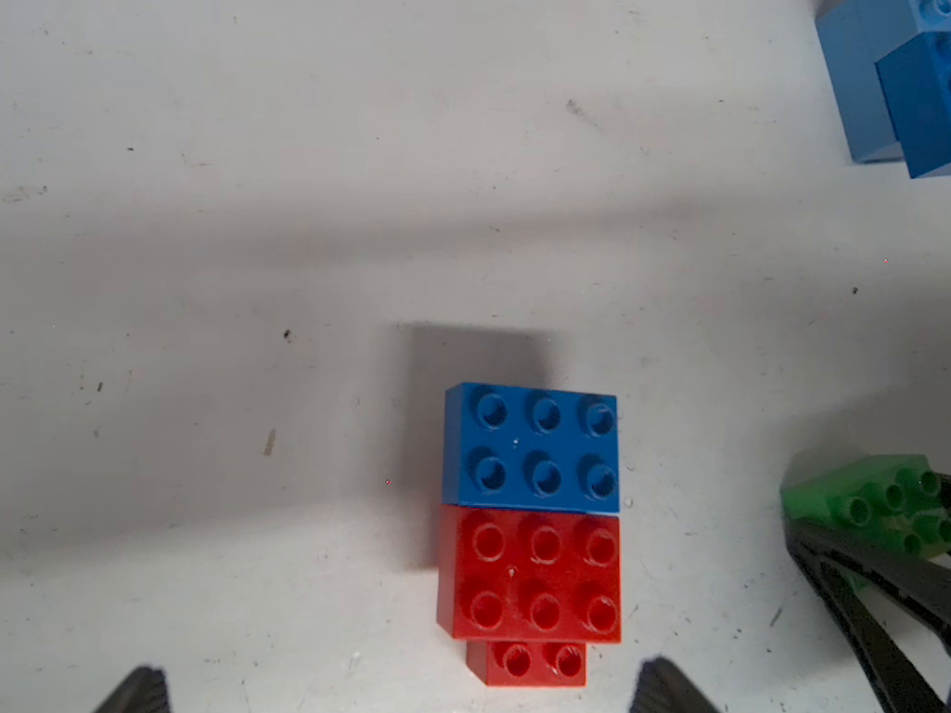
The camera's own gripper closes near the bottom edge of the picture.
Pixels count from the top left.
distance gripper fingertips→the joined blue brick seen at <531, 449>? 9.2 cm
